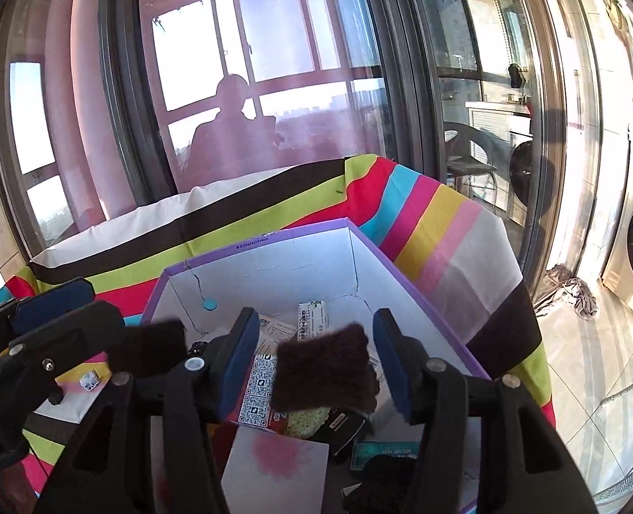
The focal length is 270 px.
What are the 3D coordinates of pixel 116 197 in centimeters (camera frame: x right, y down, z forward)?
(-45.5, -13.2, 46.9)

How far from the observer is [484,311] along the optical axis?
0.501ft

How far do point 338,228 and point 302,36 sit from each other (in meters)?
0.412

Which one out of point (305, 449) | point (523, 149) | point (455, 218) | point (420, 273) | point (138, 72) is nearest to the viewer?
point (305, 449)

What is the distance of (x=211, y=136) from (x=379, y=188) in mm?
337

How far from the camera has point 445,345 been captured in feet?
0.449

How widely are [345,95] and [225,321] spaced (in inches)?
18.41

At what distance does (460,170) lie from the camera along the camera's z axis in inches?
22.56

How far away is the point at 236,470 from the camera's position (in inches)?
4.71

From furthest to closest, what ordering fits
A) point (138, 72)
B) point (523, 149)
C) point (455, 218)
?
point (523, 149) → point (138, 72) → point (455, 218)

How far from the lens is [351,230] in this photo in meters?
0.275

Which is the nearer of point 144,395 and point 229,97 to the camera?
point 144,395

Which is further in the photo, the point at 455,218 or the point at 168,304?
the point at 168,304

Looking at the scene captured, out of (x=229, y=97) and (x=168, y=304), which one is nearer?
(x=168, y=304)

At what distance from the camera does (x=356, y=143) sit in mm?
523

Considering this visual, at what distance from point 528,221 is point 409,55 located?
69.3cm

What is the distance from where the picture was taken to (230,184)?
0.378 metres

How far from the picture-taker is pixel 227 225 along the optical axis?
388 millimetres

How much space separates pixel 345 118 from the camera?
49.1 cm

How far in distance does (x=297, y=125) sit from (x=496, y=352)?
49.6 cm

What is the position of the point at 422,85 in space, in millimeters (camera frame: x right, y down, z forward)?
(209, -336, 412)

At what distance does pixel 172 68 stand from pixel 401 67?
17.17 inches

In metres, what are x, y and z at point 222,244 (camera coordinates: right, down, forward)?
(-0.145, -0.019, 0.394)
